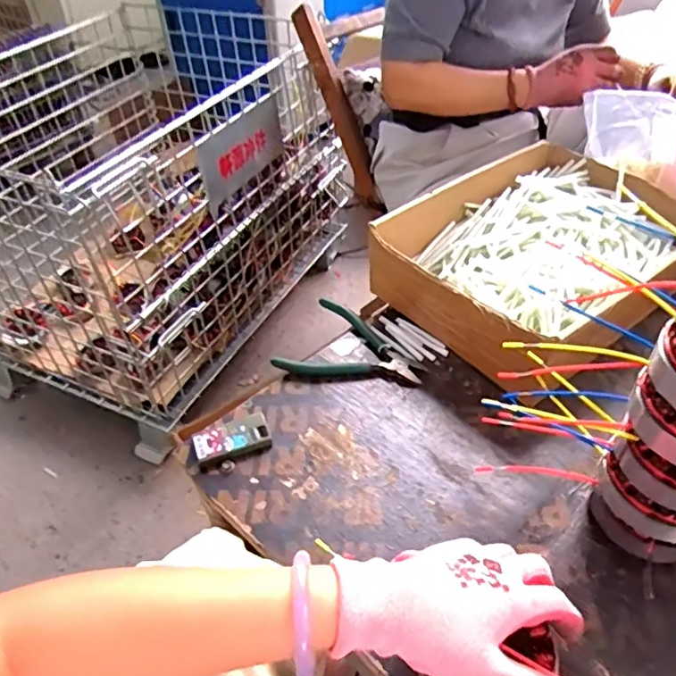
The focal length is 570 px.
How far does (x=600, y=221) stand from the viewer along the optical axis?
0.653 meters

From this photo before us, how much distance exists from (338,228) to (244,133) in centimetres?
51.6

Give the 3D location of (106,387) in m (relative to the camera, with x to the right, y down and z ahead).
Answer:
(-0.461, 0.099, 1.151)

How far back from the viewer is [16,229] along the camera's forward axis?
1183mm

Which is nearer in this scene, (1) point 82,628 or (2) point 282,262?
(1) point 82,628

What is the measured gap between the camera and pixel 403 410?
541mm

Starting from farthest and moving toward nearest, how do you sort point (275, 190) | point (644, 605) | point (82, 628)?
1. point (275, 190)
2. point (644, 605)
3. point (82, 628)

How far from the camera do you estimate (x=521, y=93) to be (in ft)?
2.882

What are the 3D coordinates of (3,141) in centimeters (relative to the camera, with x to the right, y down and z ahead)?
(-78.8, -46.2, 138.5)

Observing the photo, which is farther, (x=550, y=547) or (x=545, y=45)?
(x=545, y=45)

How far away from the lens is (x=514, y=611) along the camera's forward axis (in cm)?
32.4

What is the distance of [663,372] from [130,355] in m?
0.884

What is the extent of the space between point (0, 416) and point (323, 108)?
100.8 cm

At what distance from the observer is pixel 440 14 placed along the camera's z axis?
0.881 metres

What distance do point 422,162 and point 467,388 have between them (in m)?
0.579

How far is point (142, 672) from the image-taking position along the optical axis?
300 mm

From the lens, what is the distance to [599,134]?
2.267ft

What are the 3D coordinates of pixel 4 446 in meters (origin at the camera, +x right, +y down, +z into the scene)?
(-0.723, 0.238, 1.256)

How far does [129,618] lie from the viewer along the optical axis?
302 millimetres

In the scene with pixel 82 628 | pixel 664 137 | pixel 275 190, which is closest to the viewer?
pixel 82 628

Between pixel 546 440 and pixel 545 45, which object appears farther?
pixel 545 45

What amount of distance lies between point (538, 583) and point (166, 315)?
0.809 meters

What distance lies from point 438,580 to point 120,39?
1516mm
